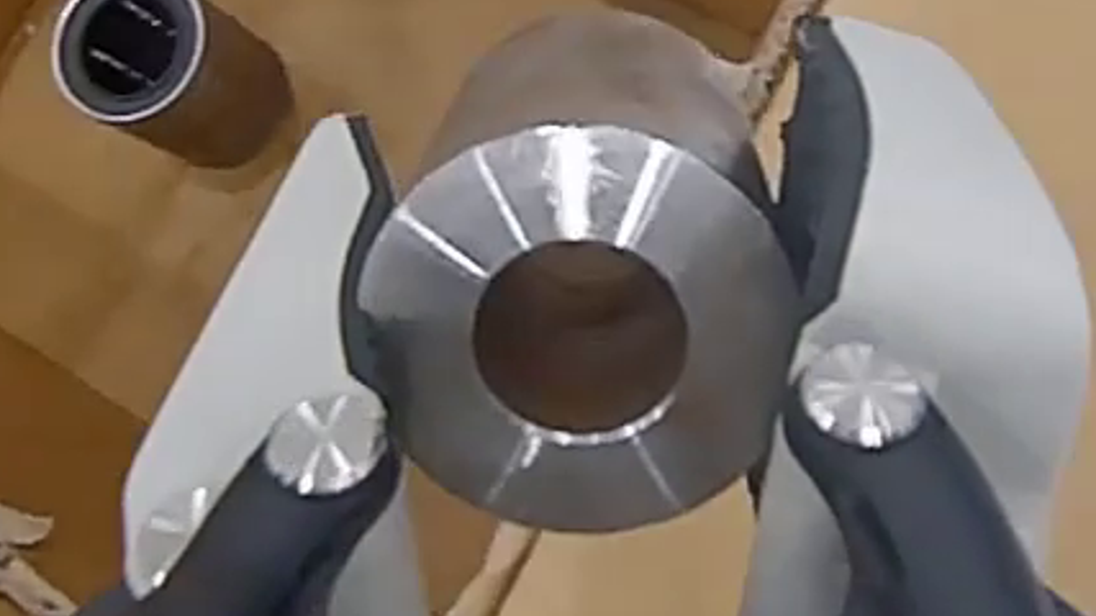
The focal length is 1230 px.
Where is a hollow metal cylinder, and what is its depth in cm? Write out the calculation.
Position in the image: (578, 296)
Endpoints: (377, 338), (771, 220)
Size in the image = √((771 − 377)² + (338 − 220)²) = 411 px
True size ≈ 3.3 cm
Distance from the camera = focal length × true size ÷ size in the image = 1230 × 3.3 ÷ 411 = 9.9 cm
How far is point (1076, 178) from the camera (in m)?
0.239
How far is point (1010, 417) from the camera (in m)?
0.087
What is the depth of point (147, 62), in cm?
40.9
